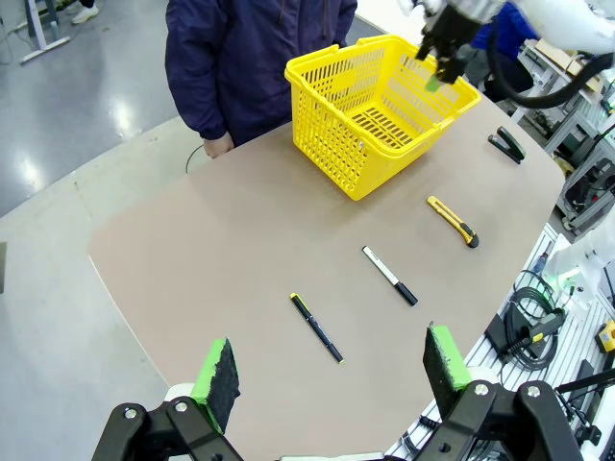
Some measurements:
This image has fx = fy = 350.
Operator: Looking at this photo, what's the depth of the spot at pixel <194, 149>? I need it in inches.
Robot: 70.5 in
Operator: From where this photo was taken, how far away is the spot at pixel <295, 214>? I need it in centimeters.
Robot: 62.9 cm
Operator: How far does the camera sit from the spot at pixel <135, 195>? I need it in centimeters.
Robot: 159.1 cm
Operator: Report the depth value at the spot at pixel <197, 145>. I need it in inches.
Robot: 71.2 in
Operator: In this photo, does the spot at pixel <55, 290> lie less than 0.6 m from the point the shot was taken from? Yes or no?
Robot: No
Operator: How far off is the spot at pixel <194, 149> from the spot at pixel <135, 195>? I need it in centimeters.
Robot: 41.6 cm
